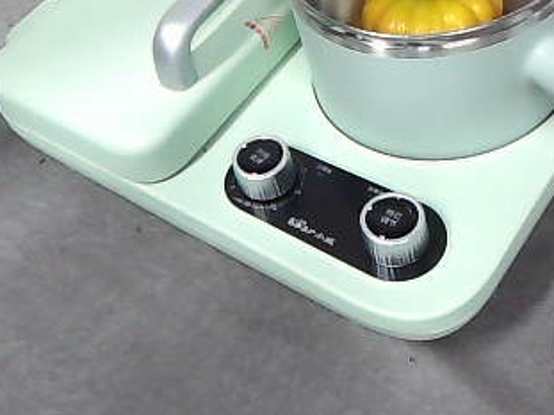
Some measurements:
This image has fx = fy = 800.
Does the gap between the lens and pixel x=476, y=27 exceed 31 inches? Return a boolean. False
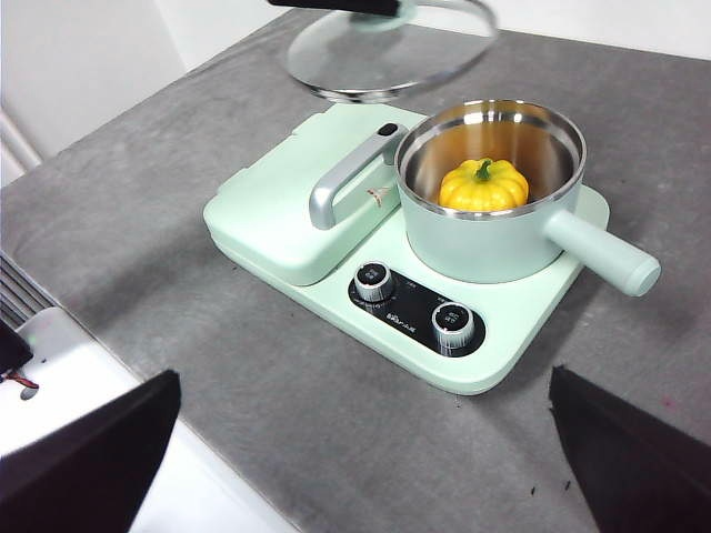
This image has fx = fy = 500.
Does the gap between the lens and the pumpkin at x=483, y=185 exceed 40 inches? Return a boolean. False
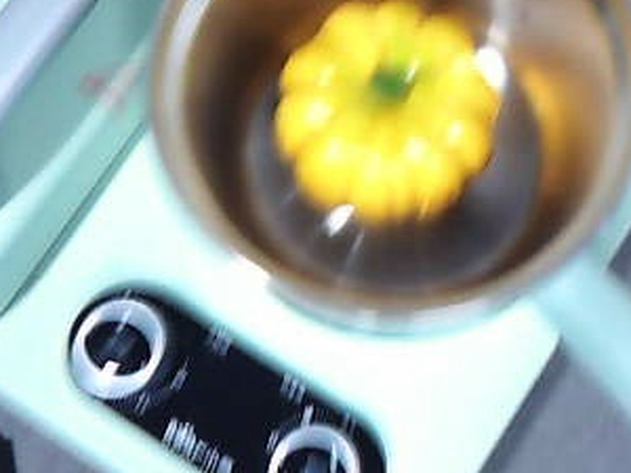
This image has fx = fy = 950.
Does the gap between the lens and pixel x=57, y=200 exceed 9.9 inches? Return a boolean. True
